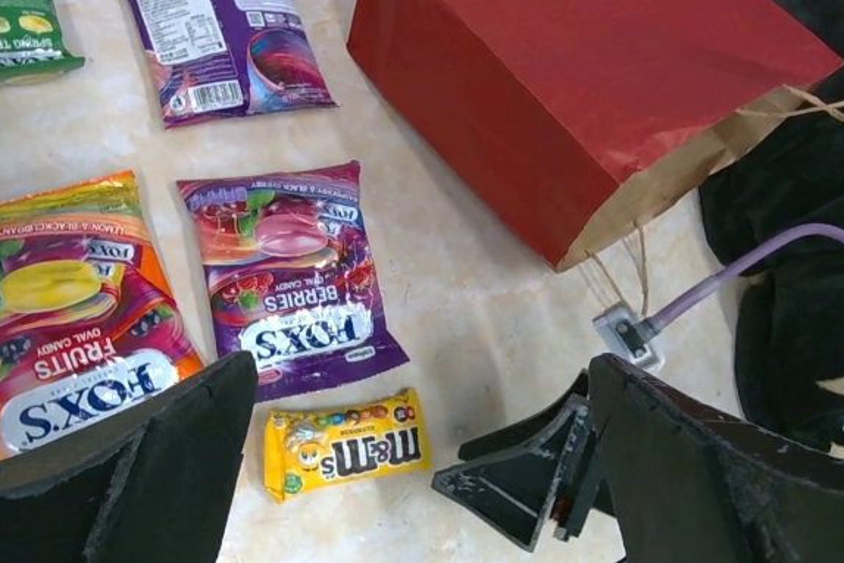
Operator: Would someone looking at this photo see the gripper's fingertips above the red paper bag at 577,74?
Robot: no
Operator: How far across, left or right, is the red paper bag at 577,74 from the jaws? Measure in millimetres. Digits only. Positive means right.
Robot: 100
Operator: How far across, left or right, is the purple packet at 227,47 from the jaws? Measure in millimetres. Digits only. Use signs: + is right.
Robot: -145
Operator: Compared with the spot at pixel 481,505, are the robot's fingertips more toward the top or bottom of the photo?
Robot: top
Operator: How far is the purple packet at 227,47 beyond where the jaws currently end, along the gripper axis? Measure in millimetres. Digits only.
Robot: 325
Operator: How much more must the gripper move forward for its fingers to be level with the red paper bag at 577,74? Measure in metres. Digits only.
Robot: 0.272
